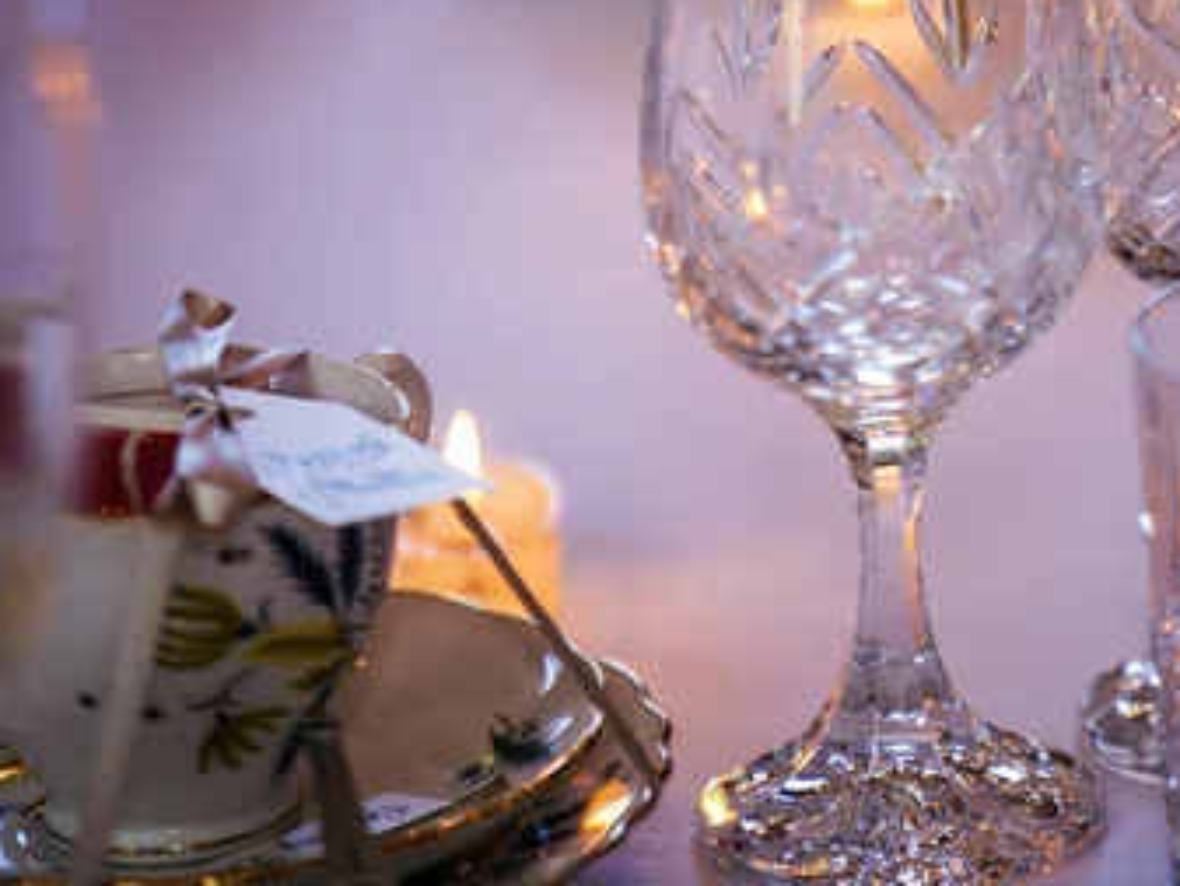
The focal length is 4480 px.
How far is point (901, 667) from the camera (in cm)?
76.7
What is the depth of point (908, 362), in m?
0.733
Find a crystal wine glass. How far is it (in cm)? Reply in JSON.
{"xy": [873, 274], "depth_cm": 73.2}
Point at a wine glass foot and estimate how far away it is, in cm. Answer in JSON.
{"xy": [905, 807], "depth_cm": 75.4}
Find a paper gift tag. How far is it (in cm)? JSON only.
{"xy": [341, 460], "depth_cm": 72.2}
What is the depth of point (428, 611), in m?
0.786
